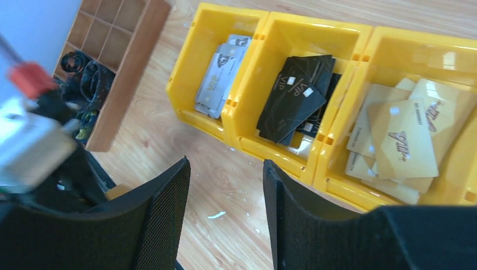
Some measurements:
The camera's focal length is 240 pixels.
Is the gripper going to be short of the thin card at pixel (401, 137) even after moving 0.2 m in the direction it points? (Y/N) N.
